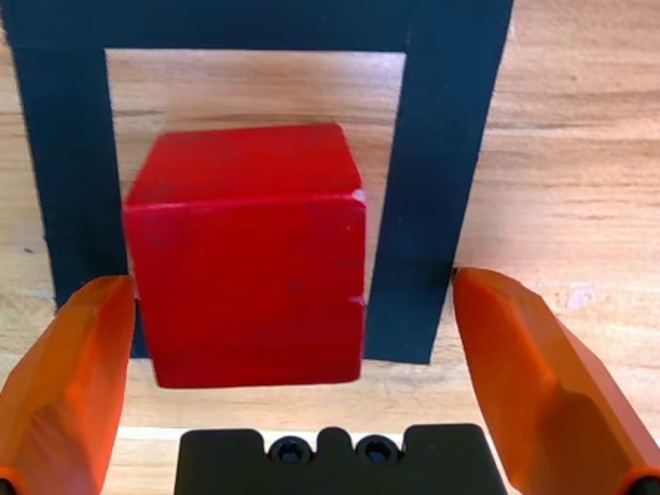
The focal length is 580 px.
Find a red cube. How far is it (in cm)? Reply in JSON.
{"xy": [245, 219], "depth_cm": 9.5}
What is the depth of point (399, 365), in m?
0.16
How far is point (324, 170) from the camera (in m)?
0.10
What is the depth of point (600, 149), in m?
0.13
